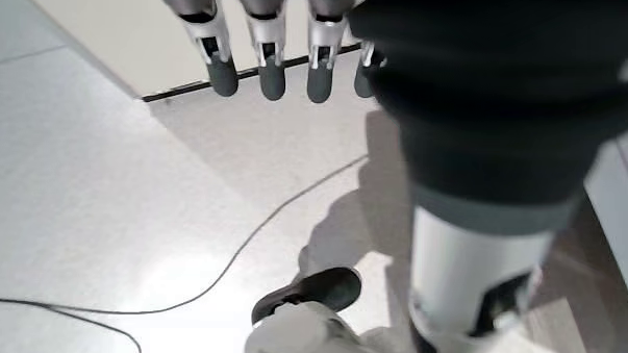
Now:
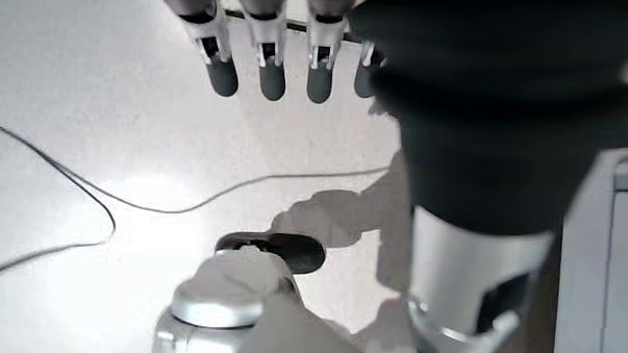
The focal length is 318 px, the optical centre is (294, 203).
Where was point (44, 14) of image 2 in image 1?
[0, 175]
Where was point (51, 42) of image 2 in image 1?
[18, 198]
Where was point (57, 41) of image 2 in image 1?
[23, 194]
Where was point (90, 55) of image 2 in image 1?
[57, 193]
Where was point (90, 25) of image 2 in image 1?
[46, 166]
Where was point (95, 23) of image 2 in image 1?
[50, 162]
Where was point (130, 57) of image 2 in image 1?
[95, 178]
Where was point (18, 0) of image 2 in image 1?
out of view
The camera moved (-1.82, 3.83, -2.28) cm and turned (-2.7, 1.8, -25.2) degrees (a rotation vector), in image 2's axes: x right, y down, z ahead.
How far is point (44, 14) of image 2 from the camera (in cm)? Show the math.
Match in image 1: (0, 175)
Lens distortion: too large to triangulate
Depth by eye ≈ 56.7 cm
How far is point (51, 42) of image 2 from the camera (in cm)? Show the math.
Match in image 1: (18, 198)
Lens distortion: small
Without the rotation = (18, 198) rotated by (2.7, -1.8, 25.2) degrees = (30, 59)
Disparity in x = 30 − 51 = -21 px
Pixels from centre = 30 − 294 = -264 px
Depth = (focal length × move right − pixels from centre × move ahead) ÷ disparity = (318 × (-1.82) − (-264) × (-2.28)) ÷ (-21) = (-578.76 − 601.92) ÷ (-21) = -1180.68 ÷ (-21) = 56.2 cm
